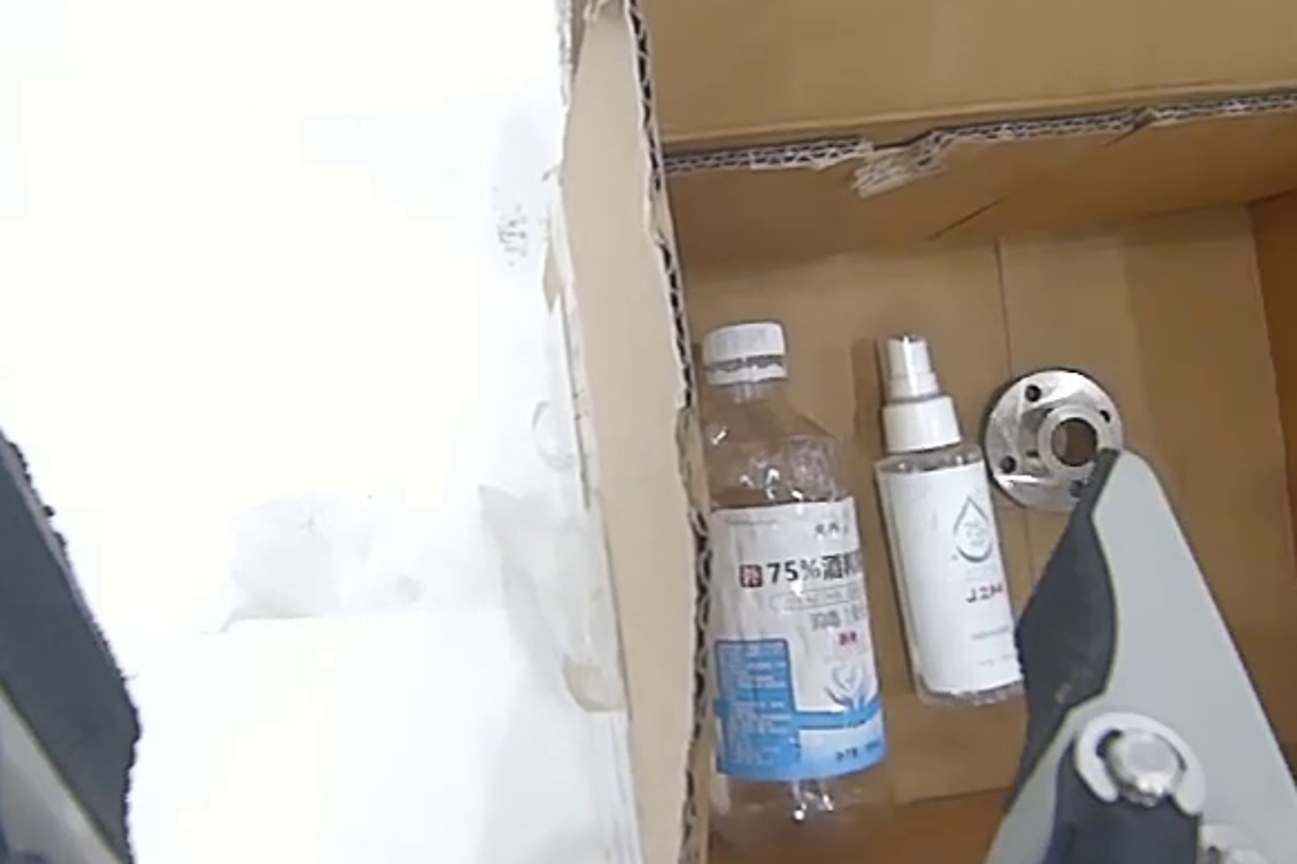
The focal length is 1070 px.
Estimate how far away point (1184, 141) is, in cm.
31.2
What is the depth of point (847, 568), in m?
0.369
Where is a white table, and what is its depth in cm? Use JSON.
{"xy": [45, 1], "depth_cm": 41.5}
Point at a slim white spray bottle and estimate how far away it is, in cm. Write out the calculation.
Location: (952, 563)
Opposite edges: (904, 335), (975, 704)
Apparent size = sqrt((975 - 904)^2 + (704 - 335)^2) = 376 px
True size ≈ 14.0 cm
Distance = focal length * true size / apparent size = 1070 * 14.0 / 376 = 39.8 cm
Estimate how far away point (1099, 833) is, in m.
0.076
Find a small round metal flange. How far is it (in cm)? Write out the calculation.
Location: (1045, 420)
Opposite edges: (1001, 492), (1092, 380)
Apparent size = sqrt((1092 - 1001)^2 + (492 - 380)^2) = 144 px
True size ≈ 5.6 cm
Distance = focal length * true size / apparent size = 1070 * 5.6 / 144 = 41.6 cm
